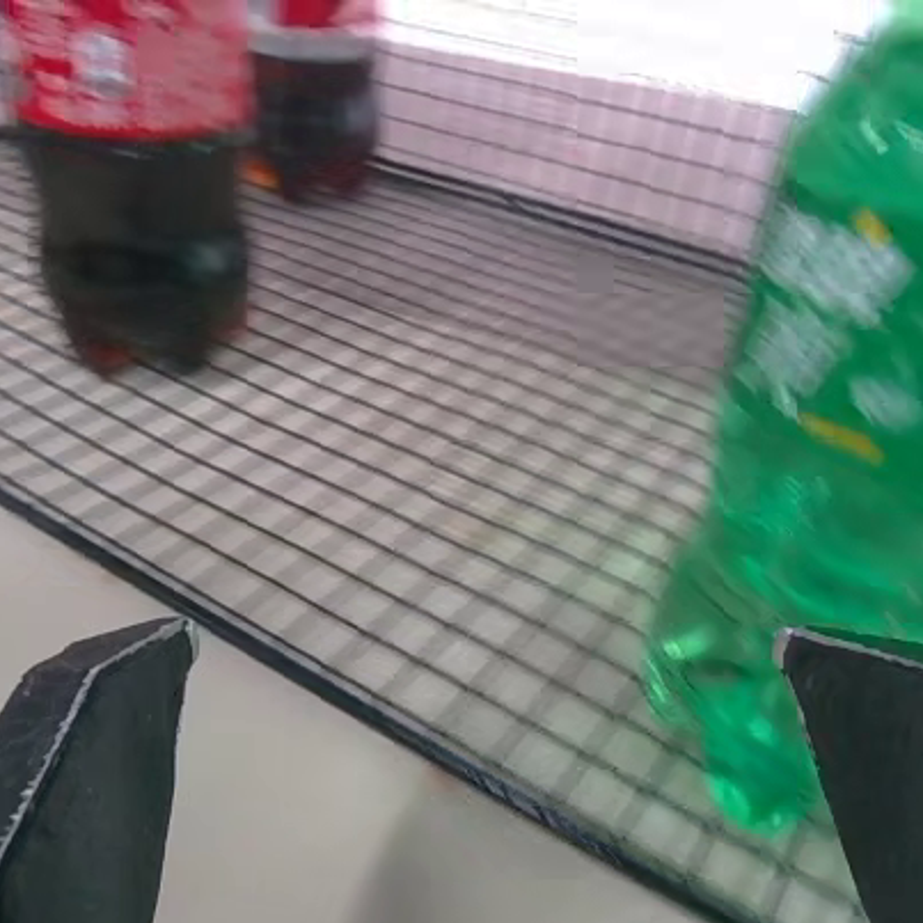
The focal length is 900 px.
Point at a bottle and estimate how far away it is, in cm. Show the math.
Pixel: (133, 92)
Endpoints: (35, 187), (237, 187)
Apparent span = 237 − 35 = 202 px
Real span ≈ 5.1 cm
Depth = focal length × real span / apparent span = 900 × 5.1 / 202 = 22.7 cm
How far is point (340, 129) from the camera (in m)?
0.368
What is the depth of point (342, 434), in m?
0.258
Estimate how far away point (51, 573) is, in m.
0.202
